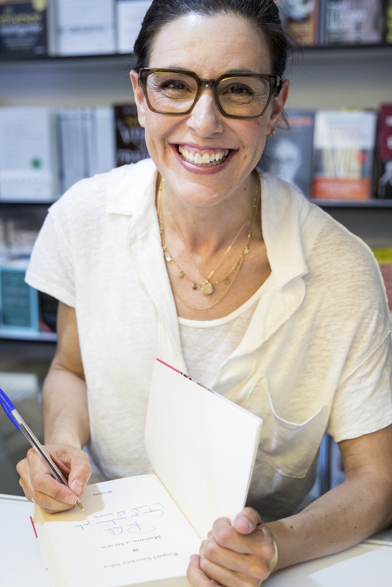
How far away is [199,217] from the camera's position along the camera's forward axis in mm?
1182

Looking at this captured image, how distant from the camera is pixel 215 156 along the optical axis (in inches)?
40.6

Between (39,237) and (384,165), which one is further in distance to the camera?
(384,165)

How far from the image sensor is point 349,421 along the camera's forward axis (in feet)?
3.60

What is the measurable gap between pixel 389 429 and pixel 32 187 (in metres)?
1.65

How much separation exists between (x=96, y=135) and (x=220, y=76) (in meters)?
1.37

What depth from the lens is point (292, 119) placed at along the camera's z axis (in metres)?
2.08

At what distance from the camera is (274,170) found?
2.11 m

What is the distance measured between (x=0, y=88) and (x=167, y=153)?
176cm

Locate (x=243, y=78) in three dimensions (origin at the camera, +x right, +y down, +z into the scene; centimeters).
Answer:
(7, -33, 99)

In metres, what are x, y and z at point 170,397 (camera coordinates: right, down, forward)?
(-0.04, 0.14, 0.90)

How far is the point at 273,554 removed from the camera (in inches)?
30.6

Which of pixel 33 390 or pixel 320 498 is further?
pixel 33 390

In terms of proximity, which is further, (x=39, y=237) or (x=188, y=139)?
(x=39, y=237)

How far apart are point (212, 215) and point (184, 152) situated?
0.53ft

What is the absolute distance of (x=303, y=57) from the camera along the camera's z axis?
1865 millimetres

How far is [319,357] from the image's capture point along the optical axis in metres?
1.14

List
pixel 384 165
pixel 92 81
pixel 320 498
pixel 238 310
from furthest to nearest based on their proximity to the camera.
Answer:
pixel 92 81
pixel 384 165
pixel 238 310
pixel 320 498

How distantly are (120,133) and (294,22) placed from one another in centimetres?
67

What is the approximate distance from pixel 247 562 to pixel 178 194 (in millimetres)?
572

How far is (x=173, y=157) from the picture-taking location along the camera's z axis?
106cm

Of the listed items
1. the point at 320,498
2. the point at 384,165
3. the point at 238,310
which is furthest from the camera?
the point at 384,165

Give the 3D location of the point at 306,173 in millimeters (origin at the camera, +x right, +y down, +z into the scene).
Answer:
(358, -389, 2113)
